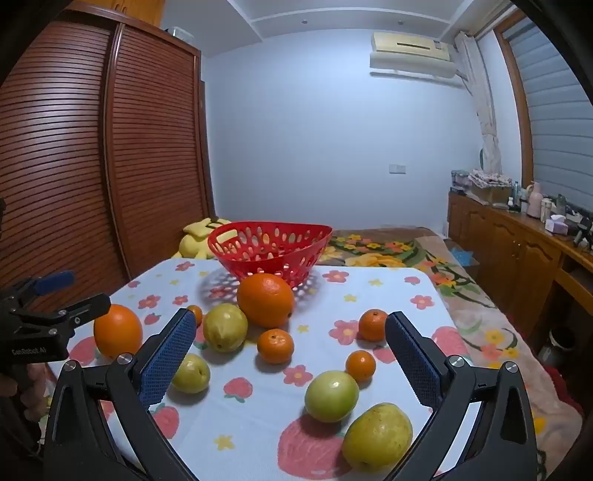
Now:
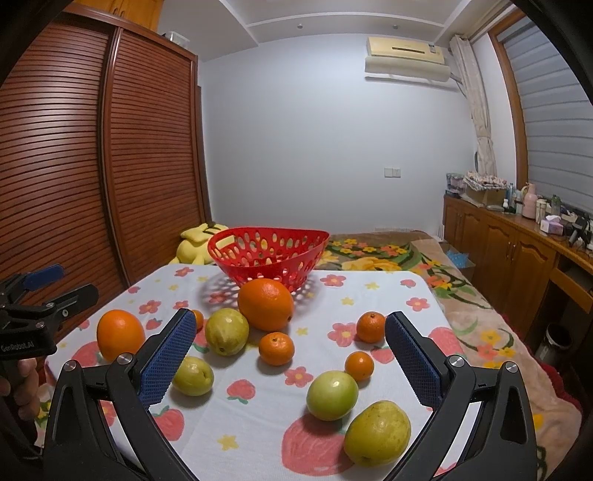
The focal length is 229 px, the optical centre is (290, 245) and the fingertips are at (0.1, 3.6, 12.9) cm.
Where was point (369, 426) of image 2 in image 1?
[370, 430]
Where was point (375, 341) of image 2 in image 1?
[378, 339]
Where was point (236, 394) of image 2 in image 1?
[233, 393]
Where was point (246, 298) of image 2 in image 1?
[246, 293]
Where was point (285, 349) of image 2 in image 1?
[284, 347]
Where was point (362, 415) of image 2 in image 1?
[362, 418]
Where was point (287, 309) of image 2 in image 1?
[288, 305]
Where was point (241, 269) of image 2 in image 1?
[242, 264]
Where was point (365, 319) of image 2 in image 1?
[368, 317]
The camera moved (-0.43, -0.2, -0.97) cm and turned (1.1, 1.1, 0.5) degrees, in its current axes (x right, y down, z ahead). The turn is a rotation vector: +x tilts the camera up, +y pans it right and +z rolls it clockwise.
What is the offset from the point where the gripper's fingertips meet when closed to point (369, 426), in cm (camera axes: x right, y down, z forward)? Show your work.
Same point in image 1: (370, 430)
Lens distortion: too large to triangulate
Estimated depth ~ 13.1 cm
Right of the camera ~ 6.3 cm
Down from the camera ~ 14.5 cm
Offset = (right, down, depth) - fingertips = (6.3, 14.5, 13.1) - (0.1, 3.6, 12.9) = (6.2, 10.9, 0.2) cm
Would the fingertips close on that exact spot? no
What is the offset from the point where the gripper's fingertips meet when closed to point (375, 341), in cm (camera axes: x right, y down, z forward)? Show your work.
Same point in image 1: (378, 339)
Lens distortion: too large to triangulate
Estimated depth ~ 28.4 cm
Right of the camera ~ 12.0 cm
Down from the camera ~ 13.5 cm
Offset = (right, down, depth) - fingertips = (12.0, 13.5, 28.4) - (0.1, 3.6, 12.9) = (11.9, 9.9, 15.5) cm
Would the fingertips close on that exact spot? no
